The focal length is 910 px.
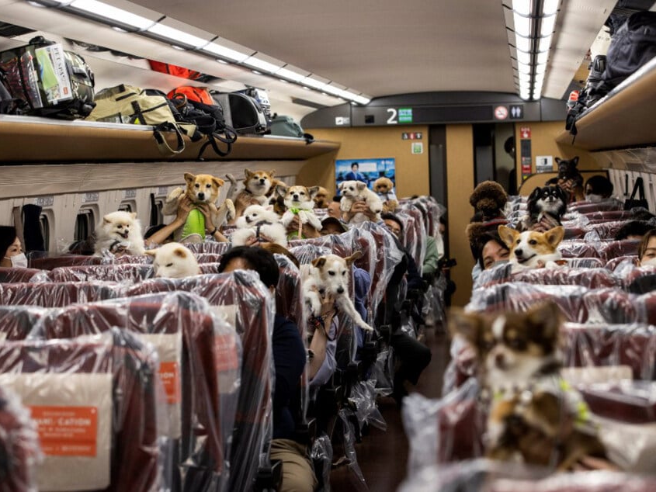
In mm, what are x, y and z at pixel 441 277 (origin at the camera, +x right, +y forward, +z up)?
(1587, 12657, -440)

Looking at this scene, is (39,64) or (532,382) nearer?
(532,382)

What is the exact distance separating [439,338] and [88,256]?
6.28 metres

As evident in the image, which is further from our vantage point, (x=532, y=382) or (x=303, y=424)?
(x=303, y=424)

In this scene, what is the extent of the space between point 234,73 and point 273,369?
19.7 feet

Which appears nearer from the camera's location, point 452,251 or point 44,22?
point 44,22

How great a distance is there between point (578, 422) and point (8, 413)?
1.19 metres

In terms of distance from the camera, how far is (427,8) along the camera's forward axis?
21.7 ft

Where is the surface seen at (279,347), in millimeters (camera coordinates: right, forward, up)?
(-210, 3888, -435)

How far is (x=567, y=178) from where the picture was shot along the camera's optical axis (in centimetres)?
992

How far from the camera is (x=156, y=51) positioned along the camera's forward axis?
7264mm

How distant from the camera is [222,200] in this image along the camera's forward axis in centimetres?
1050

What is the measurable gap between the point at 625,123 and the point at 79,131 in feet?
12.0

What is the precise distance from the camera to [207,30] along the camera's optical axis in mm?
6859

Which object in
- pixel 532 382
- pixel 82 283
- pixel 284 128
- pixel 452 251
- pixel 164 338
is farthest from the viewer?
pixel 452 251

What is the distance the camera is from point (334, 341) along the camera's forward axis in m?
5.08

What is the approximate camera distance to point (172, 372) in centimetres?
270

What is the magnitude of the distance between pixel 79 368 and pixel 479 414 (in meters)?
1.11

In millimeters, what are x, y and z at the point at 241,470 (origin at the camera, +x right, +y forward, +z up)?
(-313, 3294, -816)

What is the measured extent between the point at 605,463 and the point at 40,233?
5.57 m

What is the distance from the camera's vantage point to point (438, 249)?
1188 centimetres

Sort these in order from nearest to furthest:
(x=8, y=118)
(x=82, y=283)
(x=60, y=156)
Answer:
(x=82, y=283), (x=8, y=118), (x=60, y=156)

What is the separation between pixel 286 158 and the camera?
1318cm
